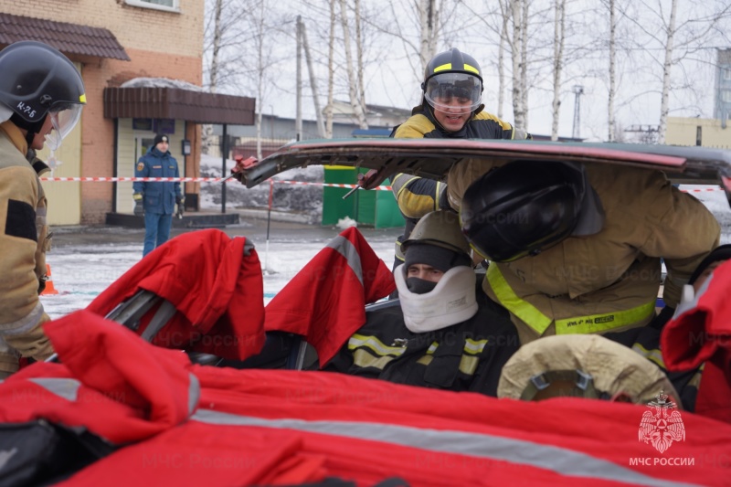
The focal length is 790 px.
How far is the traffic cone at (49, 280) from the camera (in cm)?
840.6
